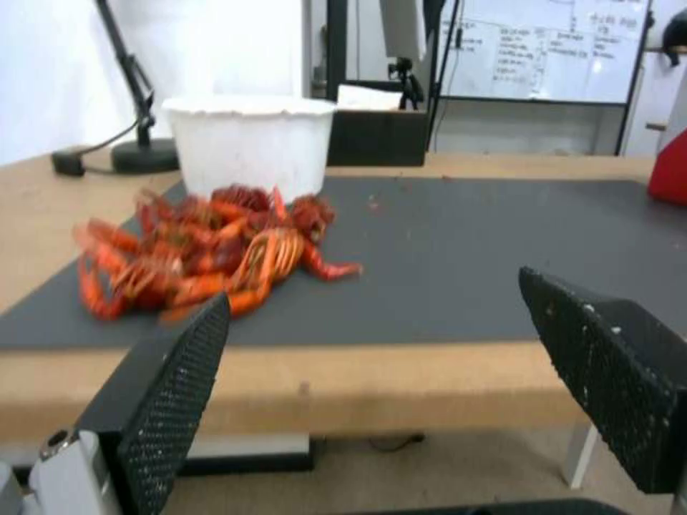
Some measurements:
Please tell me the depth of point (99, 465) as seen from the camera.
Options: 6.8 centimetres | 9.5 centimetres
6.8 centimetres
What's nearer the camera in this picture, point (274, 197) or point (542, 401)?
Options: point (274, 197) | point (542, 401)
point (542, 401)
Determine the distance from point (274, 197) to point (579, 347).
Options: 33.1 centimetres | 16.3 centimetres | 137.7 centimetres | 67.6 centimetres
33.1 centimetres
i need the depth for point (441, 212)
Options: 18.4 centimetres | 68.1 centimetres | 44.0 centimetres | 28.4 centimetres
44.0 centimetres
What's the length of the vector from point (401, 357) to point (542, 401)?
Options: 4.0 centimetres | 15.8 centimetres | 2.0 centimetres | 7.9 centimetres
7.9 centimetres
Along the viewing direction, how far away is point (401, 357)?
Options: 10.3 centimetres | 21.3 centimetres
21.3 centimetres
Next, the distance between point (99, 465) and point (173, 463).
2.0 centimetres.
